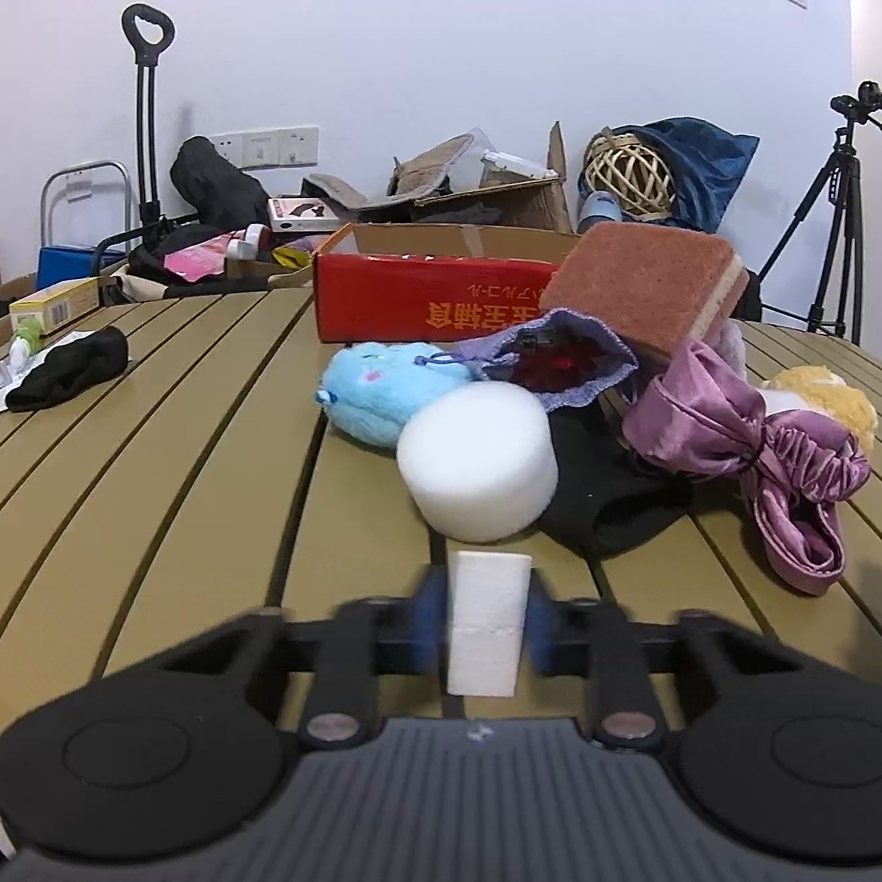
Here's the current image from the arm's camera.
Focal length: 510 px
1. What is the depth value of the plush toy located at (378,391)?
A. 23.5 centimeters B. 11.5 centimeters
A.
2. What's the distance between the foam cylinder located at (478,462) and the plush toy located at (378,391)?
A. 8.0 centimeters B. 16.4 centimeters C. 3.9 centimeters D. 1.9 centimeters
A.
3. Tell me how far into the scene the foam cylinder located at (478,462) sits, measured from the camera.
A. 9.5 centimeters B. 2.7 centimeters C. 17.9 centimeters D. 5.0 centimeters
C.
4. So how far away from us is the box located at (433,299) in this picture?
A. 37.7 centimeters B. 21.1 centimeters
A.
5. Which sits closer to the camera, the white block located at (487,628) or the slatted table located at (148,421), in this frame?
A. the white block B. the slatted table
A.
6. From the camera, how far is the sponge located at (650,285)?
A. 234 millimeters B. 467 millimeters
A.
